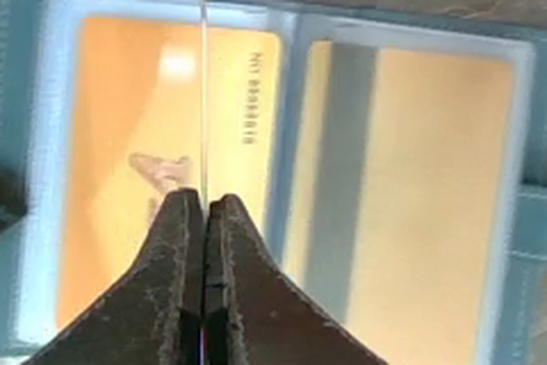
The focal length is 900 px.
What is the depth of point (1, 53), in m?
0.248
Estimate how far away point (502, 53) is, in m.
0.243
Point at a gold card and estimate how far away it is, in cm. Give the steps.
Position in the image: (137, 80)
Edge pixels: (69, 169), (267, 185)
Apparent span = √((267 − 69)² + (185 − 169)²) = 199 px
True span ≈ 5.4 cm
Depth = focal length × true span / apparent span = 900 × 5.4 / 199 = 24.4 cm
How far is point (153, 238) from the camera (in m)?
0.124
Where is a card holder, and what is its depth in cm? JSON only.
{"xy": [374, 46], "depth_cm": 24.4}
